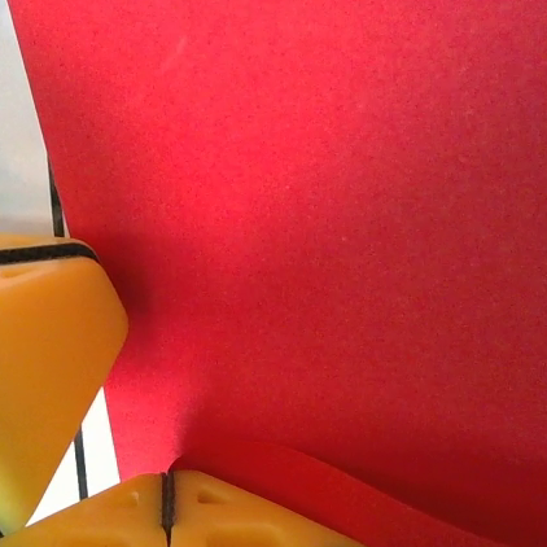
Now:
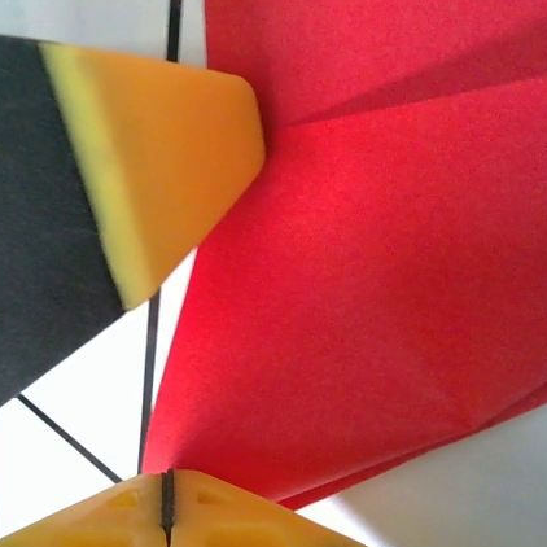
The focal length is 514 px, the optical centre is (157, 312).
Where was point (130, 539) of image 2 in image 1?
on the gripper
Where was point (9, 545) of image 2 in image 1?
on the gripper
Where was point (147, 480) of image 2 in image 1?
on the gripper
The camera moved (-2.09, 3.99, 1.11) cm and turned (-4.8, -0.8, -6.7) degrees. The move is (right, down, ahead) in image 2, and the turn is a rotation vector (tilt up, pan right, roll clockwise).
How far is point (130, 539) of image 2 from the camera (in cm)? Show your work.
In image 1: it moves with the camera, so can't triangulate
Depth ≈ 6.8 cm
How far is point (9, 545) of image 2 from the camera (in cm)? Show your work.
In image 1: it moves with the camera, so can't triangulate
Depth ≈ 6.6 cm
